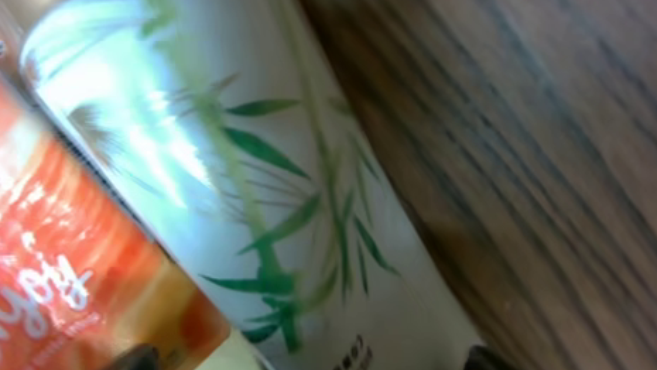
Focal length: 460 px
1. Is the distance from the camera to the bamboo-print bottle at <269, 205> smaller than the distance from the camera to the spot at <601, 40>?
[A] Yes
[B] No
[A] Yes
2. Could you estimate how far the orange packet at <14, 276> is from the camera?
[A] 5.9cm
[B] 8.6cm
[B] 8.6cm
3. What depth does the camera see the spot at <311, 242> at?
[A] 2.6cm
[B] 1.5cm
[C] 7.2cm
[D] 4.3cm
[C] 7.2cm
4. What distance separates the spot at <512, 215> from the camera?
[A] 11.4cm
[B] 21.9cm
[A] 11.4cm
5. Find out if the spot at <153, 4> is farther than 4cm from the camera
[A] Yes
[B] No
[A] Yes
6. Depth to the spot at <616, 237>, please.
[A] 21.1cm
[B] 11.3cm
[B] 11.3cm
7. Straight-line distance, the spot at <153, 4> to the spot at <311, 242>?
[A] 4.1cm
[B] 6.0cm
[A] 4.1cm
8. What's the camera depth reading for the spot at <625, 13>?
[A] 6.7cm
[B] 4.4cm
[C] 10.2cm
[D] 2.9cm
[C] 10.2cm
